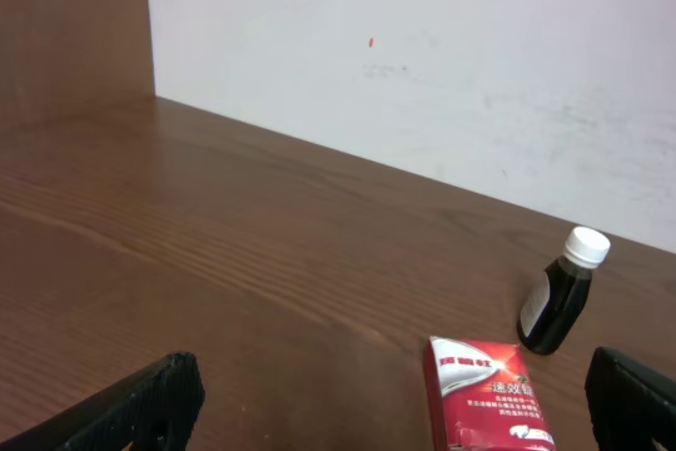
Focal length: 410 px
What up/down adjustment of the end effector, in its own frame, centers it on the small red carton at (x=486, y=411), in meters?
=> The TCP, moving up or down in gripper coordinates to center on the small red carton at (x=486, y=411), needs to go 0.138 m down.
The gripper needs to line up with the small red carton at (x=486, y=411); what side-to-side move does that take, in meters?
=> For the small red carton at (x=486, y=411): 0.063 m right.
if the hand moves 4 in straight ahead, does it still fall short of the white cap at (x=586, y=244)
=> Yes.
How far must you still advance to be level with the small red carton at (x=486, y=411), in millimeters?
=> Something like 102 mm.
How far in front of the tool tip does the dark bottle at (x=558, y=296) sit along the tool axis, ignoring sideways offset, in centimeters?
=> The dark bottle at (x=558, y=296) is 19.9 cm ahead.
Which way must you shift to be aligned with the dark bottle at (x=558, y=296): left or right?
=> Right, that's it.
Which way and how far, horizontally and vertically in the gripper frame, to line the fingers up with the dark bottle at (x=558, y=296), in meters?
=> In gripper coordinates, pointing the fingers straight at the dark bottle at (x=558, y=296) calls for a shift of 0.141 m right and 0.123 m down.
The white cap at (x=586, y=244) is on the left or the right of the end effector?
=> Confirmed: right.
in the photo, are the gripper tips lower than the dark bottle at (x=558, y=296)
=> Yes.
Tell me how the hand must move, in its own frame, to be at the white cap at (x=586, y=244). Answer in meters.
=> In the gripper frame, the offset from the fingertips to the white cap at (x=586, y=244) is 0.153 m right, 0.076 m down and 0.200 m forward.
